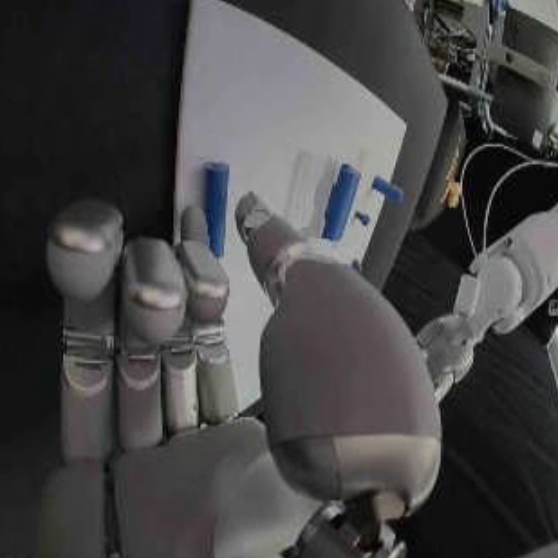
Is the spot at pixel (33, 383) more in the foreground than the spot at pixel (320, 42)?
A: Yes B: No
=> A: Yes
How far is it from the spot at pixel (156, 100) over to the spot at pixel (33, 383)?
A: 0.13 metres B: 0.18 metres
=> B: 0.18 metres
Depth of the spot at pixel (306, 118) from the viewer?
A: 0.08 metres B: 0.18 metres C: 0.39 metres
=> B: 0.18 metres
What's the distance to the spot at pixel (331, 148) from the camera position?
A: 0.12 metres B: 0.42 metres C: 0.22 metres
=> C: 0.22 metres
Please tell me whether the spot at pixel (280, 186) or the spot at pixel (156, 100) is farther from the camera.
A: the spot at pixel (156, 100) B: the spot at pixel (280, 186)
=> B: the spot at pixel (280, 186)
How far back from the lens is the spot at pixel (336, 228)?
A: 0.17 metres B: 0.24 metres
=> B: 0.24 metres
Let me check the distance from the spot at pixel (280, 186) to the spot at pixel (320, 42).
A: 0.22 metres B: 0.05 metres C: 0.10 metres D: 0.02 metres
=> C: 0.10 metres
